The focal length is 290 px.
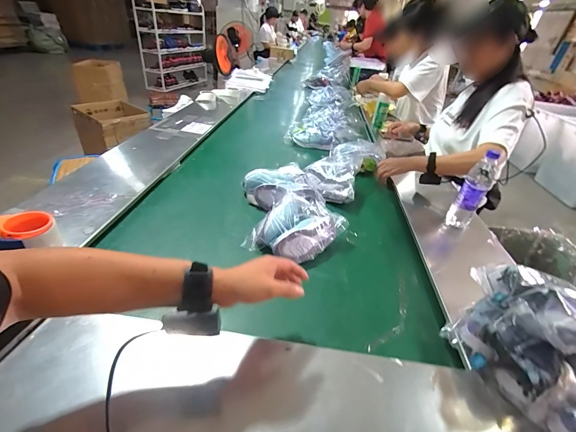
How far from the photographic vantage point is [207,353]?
18.62 inches

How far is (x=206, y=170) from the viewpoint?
1074mm

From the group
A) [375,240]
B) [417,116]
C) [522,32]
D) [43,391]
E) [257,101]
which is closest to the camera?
[43,391]

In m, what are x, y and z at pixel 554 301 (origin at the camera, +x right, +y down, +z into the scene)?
(0.388, 0.125, 0.421)

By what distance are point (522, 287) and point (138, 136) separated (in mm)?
1300

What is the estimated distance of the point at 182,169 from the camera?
104.3cm

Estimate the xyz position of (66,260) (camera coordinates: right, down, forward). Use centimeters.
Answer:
(-24.8, 5.0, 32.4)

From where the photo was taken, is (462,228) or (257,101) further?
(257,101)

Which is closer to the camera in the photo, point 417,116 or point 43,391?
point 43,391

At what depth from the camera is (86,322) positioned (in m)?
0.485

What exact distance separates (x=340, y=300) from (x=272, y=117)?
155.6 cm

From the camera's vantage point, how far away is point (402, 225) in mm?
920

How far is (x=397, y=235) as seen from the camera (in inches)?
34.18

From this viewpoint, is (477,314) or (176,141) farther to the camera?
(176,141)

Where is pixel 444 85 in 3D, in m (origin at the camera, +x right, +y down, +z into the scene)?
(0.863, -0.715, 1.587)

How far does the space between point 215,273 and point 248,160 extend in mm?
854

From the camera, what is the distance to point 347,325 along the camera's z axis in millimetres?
575

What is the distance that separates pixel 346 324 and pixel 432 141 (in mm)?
998

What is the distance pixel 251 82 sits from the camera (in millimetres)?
2300

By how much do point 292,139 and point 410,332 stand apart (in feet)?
3.381

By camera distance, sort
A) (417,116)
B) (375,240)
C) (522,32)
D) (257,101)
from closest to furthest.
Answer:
(375,240) < (522,32) < (417,116) < (257,101)

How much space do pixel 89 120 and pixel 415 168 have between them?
188.9cm

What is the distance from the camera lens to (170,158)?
40.92 inches
